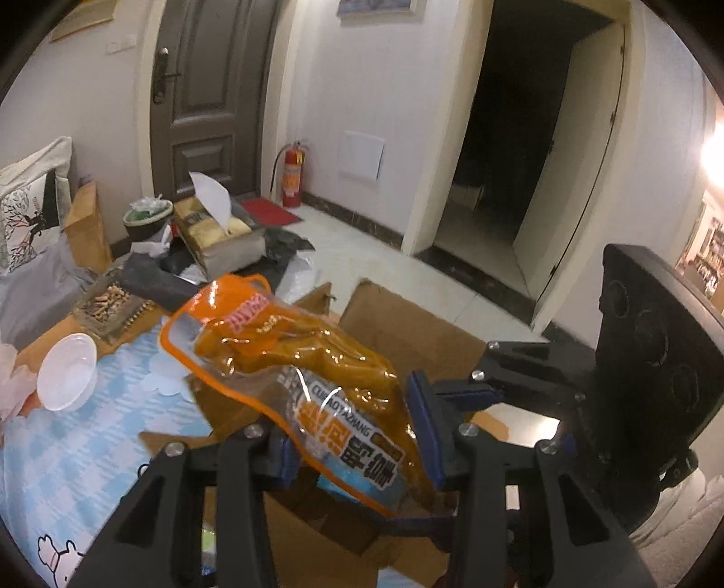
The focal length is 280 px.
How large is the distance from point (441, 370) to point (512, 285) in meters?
1.620

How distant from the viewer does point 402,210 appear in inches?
59.83

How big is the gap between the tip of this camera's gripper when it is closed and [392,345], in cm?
11.3

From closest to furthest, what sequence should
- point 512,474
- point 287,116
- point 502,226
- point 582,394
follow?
point 512,474
point 582,394
point 287,116
point 502,226

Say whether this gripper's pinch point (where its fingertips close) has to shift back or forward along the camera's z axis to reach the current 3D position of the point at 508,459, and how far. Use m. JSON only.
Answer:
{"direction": "back", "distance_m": 0.065}

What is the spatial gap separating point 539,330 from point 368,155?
138.2cm

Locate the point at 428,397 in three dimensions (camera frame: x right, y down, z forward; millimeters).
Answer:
(24, 33, 95)

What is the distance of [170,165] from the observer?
4.363 feet

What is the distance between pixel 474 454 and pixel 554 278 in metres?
1.536

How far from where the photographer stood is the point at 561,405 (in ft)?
0.348

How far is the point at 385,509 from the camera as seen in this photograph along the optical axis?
0.301ft

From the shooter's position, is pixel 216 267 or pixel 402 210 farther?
pixel 402 210

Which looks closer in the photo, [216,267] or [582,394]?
[582,394]

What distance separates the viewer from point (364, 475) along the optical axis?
0.094 meters

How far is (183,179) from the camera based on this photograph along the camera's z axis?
4.830 ft

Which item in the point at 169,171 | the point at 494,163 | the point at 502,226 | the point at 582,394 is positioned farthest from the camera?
the point at 502,226

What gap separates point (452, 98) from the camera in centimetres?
102.4

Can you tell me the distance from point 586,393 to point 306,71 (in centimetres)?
213.9

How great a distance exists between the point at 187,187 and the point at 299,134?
0.888 meters

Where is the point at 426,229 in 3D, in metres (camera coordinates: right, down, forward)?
(0.388, -0.461, 1.580)

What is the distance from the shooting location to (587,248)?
930 mm

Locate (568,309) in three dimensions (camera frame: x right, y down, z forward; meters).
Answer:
(1.041, 0.016, 1.109)

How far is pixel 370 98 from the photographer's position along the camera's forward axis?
4.149ft

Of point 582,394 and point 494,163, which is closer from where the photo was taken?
point 582,394

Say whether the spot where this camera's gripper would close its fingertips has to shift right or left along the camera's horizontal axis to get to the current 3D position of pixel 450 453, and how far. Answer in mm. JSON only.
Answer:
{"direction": "right", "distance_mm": 26}

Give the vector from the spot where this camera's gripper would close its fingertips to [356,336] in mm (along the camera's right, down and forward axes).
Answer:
(-4, -7, 119)

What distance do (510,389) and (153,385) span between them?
40.0 centimetres
